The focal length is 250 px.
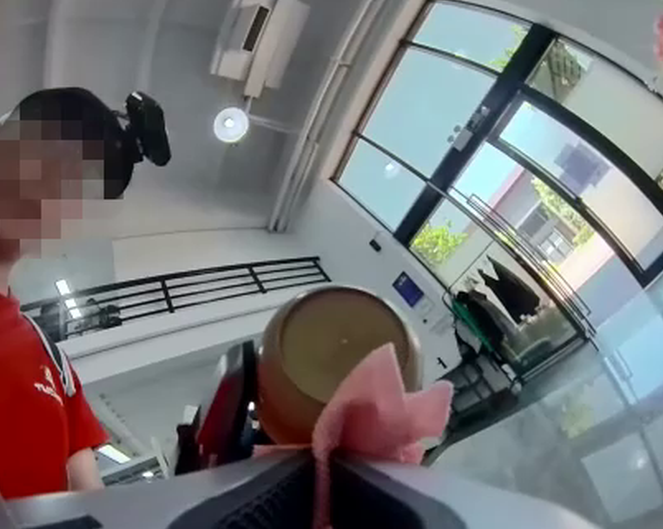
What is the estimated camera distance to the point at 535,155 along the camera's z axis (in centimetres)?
234.8

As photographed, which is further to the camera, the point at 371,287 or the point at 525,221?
the point at 371,287

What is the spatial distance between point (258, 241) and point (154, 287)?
2038mm

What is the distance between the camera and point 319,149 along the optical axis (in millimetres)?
4280

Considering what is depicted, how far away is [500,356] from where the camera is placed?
234.4 cm

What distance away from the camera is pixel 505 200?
104.47 inches

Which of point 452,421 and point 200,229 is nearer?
point 452,421

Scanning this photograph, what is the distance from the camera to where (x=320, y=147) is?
4.258m

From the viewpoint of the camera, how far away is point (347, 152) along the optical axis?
4276mm

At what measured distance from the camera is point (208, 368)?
2.965 meters

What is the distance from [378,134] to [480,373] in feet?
12.094

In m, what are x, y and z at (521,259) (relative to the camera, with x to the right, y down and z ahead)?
(2.164, -0.157, 2.493)

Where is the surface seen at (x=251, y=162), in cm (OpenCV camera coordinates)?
(-151.4, -202.1, 473.1)

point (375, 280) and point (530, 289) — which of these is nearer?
point (530, 289)

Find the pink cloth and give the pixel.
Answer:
[378, 407]

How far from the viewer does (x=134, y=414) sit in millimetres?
2435

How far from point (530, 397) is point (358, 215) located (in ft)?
10.817

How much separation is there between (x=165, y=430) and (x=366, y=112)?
6.283 meters
